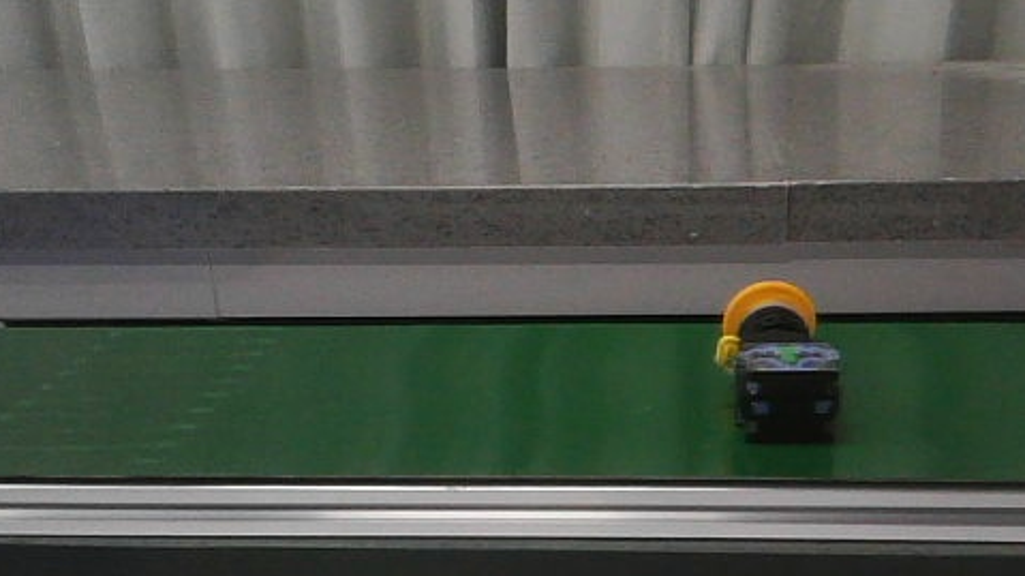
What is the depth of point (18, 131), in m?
1.29
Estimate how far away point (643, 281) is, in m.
0.69
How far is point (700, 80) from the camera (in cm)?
122.1
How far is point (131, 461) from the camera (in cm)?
37.1
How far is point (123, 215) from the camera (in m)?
0.67
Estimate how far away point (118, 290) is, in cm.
70.4
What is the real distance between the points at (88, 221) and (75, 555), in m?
0.31
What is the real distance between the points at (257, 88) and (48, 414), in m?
0.97
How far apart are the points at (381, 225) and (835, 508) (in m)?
0.40
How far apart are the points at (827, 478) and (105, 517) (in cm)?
25.2
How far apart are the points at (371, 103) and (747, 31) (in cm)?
45.2
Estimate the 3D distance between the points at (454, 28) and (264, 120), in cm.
25.9
